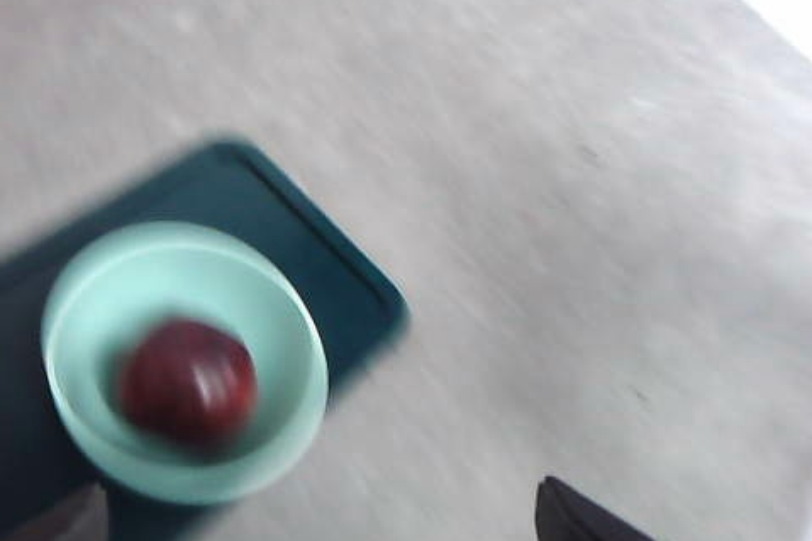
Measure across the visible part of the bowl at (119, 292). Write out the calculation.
True size: about 12.1 cm
Opposite edges: (62, 421), (302, 301)
Size in the image = sqrt((302 - 62)^2 + (421 - 301)^2) = 268 px
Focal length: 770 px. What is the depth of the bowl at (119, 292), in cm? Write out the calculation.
Depth = focal length * true size / size in the image = 770 * 12.1 / 268 = 34.8 cm
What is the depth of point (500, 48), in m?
0.605
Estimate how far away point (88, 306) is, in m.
0.349
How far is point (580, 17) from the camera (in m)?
0.661
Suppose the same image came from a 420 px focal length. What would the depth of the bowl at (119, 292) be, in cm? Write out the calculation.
Depth = focal length * true size / size in the image = 420 * 12.1 / 268 = 19.0 cm
